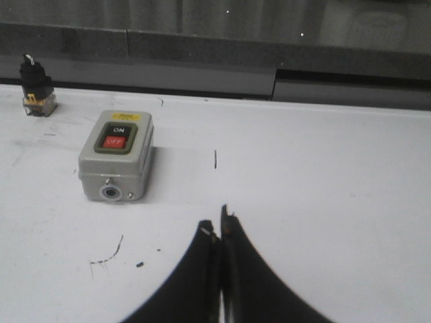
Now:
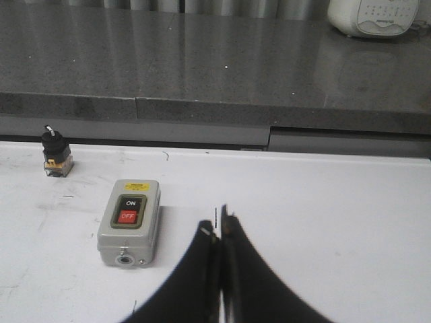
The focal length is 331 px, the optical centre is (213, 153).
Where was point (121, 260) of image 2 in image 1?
[107, 192]
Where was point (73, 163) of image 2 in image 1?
[56, 105]
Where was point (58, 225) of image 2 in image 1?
[36, 161]
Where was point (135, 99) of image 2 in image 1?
[126, 32]
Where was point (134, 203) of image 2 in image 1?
[122, 130]
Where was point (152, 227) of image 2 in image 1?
[143, 156]
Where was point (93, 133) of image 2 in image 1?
[80, 76]
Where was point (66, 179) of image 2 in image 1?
[48, 118]
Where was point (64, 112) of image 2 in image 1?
[47, 47]
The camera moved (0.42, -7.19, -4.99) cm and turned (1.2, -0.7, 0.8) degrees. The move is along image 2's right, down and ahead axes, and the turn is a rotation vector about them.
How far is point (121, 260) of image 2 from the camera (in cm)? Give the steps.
Same point in image 1: (107, 192)
Lens distortion: small
Without the rotation = (107, 192) rotated by (-1.2, 0.7, -0.8) degrees = (112, 200)
Shift in y = 200 - 260 = -60 px
Pixels from centre = 200 - 153 = 47 px
Depth = (focal length * move down - pixels from centre * move ahead) / shift = (331 * (-7.19) - 47 * (-4.99)) / (-60) = (-2379.89 - (-234.53)) / (-60) = -2145.36 / (-60) = 35.8 cm
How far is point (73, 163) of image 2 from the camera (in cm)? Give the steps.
Same point in image 1: (56, 105)
Lens distortion: small
Without the rotation = (56, 105) rotated by (-1.2, 0.7, -0.8) degrees = (61, 114)
Shift in y = 114 - 163 = -49 px
Pixels from centre = 114 - 153 = -39 px
Depth = (focal length * move down - pixels from centre * move ahead) / shift = (331 * (-7.19) - (-39) * (-4.99)) / (-49) = (-2379.89 - 194.61) / (-49) = -2574.5 / (-49) = 52.5 cm
